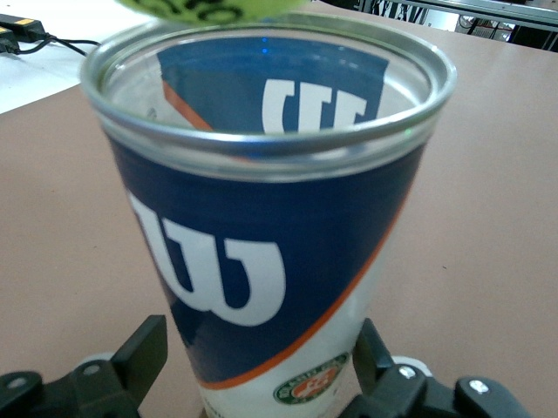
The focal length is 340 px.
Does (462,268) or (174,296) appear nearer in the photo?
(174,296)

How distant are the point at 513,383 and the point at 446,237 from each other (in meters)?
0.14

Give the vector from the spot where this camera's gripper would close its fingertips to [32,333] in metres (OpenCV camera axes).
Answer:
(-0.163, 0.022, 0.069)

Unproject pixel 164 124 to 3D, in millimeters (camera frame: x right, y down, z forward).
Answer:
(-23, -17, 65)

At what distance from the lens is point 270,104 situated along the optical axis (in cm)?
13.7

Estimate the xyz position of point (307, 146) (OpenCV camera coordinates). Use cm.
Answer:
(0.5, -1.3, 6.5)

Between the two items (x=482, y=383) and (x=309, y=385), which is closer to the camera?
(x=482, y=383)

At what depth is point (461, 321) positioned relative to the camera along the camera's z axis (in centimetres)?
26.7

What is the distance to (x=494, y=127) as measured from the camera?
20.26 inches

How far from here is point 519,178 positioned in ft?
1.37

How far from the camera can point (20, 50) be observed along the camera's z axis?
0.59 metres

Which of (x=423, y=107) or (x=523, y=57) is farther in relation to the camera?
(x=523, y=57)

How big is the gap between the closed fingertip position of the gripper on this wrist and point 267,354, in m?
0.06

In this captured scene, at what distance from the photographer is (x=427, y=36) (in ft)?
2.83

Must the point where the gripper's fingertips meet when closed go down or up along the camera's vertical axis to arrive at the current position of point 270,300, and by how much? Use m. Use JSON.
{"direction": "up", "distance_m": 0.038}

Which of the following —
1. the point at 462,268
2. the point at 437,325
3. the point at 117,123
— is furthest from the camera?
the point at 462,268

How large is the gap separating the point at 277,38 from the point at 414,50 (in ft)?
0.16

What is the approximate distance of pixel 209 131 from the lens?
2.51 inches

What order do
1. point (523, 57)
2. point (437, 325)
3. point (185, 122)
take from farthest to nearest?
1. point (523, 57)
2. point (437, 325)
3. point (185, 122)

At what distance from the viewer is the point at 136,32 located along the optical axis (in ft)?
0.35

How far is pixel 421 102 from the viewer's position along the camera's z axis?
0.332 ft

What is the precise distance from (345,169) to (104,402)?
0.273 feet

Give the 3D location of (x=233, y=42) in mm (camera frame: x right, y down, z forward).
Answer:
(-17, -60, 119)

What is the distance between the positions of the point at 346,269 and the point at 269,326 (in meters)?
0.03

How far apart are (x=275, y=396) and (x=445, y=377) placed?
169 mm

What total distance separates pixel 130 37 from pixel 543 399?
12.31 inches

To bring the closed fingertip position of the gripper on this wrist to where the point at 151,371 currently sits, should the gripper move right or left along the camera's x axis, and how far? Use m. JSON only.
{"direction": "left", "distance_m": 0.042}
